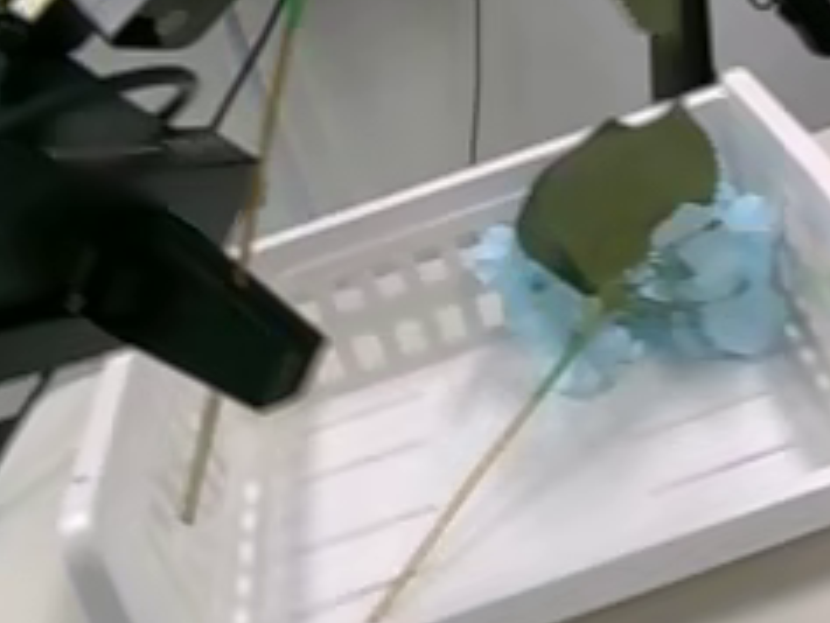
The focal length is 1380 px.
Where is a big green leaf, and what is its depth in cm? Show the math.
Pixel: (600, 208)
Edges: (575, 148), (653, 233)
Apparent size = sqrt((653 - 575)**2 + (233 - 148)**2) = 115 px
True size ~ 5.7 cm
Depth = focal length * true size / apparent size = 1380 * 5.7 / 115 = 68.4 cm
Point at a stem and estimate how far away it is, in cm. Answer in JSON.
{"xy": [415, 568], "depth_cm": 64.3}
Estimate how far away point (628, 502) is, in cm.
64.5
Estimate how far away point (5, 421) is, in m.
2.329
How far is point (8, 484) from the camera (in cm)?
82.6
